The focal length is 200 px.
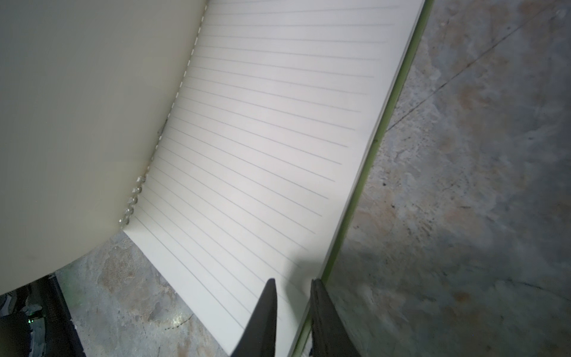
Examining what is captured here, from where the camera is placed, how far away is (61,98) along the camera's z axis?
0.338 feet

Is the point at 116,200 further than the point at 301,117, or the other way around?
the point at 116,200

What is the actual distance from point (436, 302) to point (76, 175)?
207 millimetres

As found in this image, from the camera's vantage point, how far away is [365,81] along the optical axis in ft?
0.35

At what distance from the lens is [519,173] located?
8.1 centimetres

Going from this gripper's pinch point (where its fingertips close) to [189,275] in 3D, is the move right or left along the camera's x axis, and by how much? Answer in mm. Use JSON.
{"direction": "left", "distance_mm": 74}

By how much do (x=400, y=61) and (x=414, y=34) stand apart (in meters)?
0.01

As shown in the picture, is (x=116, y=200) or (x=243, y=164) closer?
(x=243, y=164)

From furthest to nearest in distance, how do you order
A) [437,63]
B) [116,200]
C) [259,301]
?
[116,200] > [437,63] > [259,301]

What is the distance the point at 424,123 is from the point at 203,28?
0.18m

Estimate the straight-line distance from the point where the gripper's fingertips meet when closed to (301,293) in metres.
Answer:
0.02

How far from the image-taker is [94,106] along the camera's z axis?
118 millimetres

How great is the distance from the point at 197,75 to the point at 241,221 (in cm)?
12.0

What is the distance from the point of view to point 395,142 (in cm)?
10.1

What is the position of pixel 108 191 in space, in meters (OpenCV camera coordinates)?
(-0.136, 0.011, 0.149)

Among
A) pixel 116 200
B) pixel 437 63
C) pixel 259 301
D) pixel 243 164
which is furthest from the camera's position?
pixel 116 200

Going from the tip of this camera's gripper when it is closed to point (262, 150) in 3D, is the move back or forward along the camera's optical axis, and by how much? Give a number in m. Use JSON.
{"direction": "forward", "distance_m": 0.033}

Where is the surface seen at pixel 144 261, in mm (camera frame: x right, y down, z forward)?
(-127, 69, 174)

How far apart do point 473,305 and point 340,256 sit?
2.15 inches

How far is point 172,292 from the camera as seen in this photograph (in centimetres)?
15.4

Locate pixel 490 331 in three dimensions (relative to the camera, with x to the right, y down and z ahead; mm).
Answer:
(79, 57, 79)

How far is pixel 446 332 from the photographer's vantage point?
84mm

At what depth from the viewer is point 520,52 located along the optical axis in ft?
0.28

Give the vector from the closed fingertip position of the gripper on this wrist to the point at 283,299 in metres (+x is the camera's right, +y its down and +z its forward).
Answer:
(-0.004, 0.014, 0.018)

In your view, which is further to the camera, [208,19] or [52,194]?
[208,19]

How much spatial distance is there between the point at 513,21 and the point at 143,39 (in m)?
0.20

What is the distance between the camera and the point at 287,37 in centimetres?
13.0
